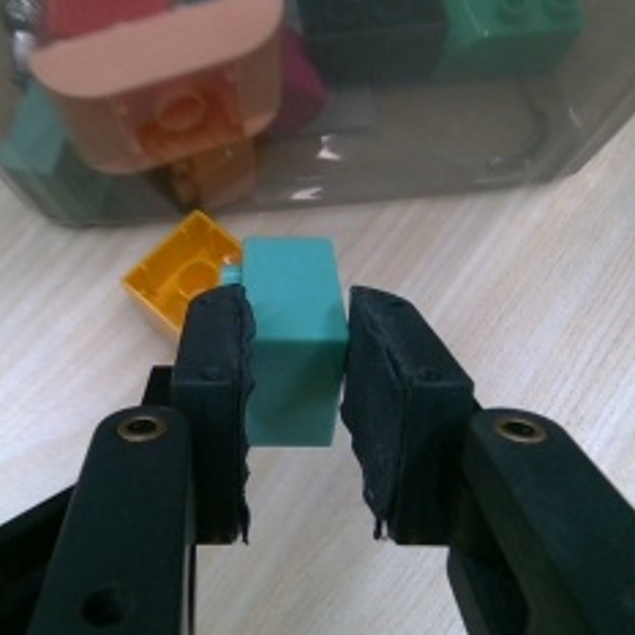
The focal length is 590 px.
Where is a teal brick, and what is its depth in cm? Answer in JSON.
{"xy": [290, 262], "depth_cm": 11.9}
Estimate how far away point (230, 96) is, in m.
0.14
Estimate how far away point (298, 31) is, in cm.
12.3
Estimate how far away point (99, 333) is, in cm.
18.6
